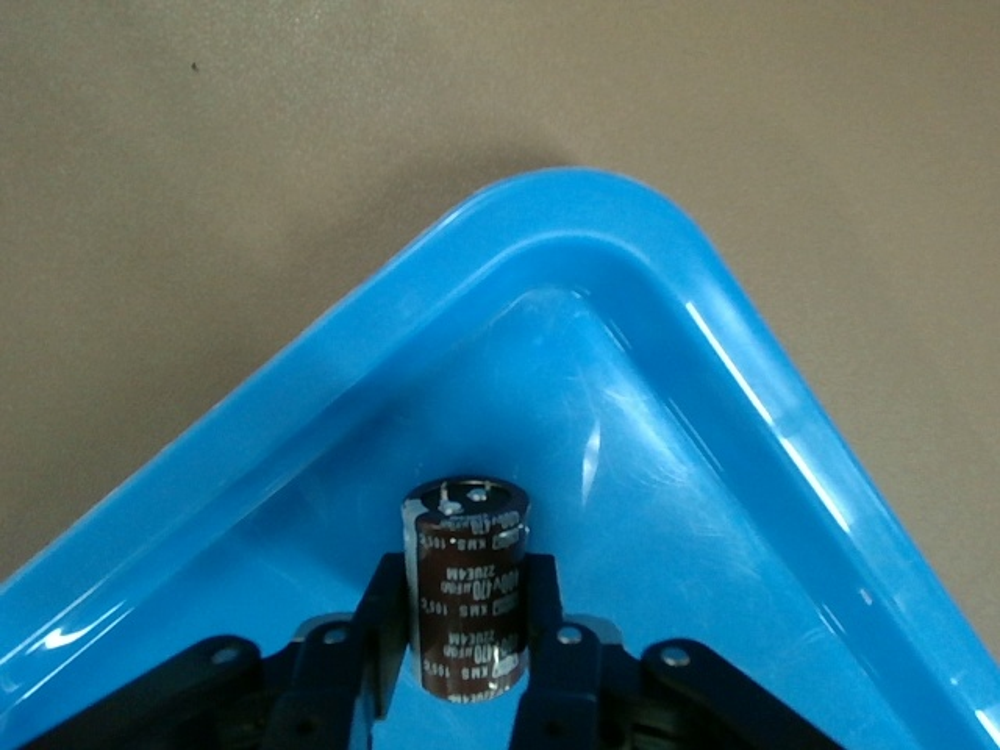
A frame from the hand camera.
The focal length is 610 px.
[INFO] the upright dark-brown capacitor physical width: 2.7 cm
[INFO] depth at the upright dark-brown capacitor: 13.6 cm
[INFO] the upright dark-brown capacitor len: 5.2 cm
